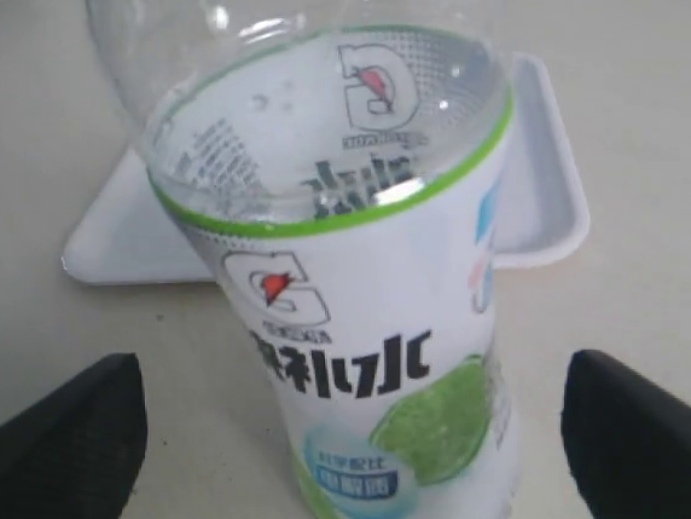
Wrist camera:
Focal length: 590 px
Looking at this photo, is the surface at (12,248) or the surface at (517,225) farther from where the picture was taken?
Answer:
The surface at (12,248)
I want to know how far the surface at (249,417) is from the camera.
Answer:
25.9 centimetres
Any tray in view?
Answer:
Yes
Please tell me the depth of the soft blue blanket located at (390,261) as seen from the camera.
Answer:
Not in the image
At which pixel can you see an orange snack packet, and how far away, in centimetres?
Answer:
Can't see any orange snack packet
